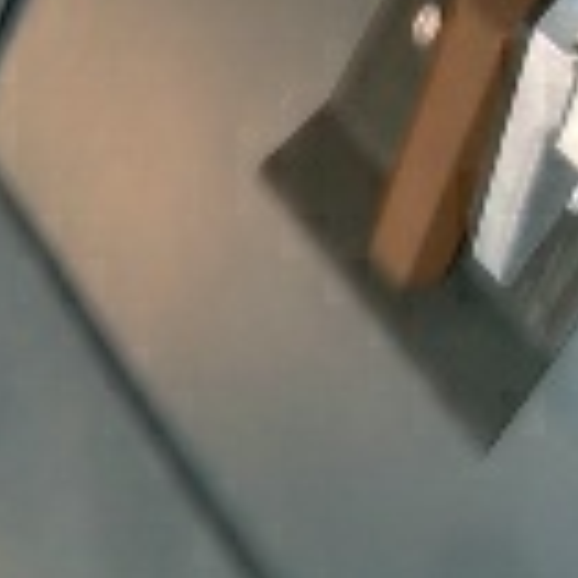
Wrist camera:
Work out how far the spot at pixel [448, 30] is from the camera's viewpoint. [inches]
Estimated at 10.3 inches.
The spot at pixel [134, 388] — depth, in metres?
0.429 metres from the camera.
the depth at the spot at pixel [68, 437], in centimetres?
I'd say 41.0 centimetres.
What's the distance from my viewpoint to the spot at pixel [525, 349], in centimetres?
Its depth is about 32.9 centimetres.
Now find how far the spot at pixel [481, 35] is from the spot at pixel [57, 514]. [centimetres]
Around 25.6 centimetres, point to point.
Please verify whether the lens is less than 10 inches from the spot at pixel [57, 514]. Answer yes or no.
No
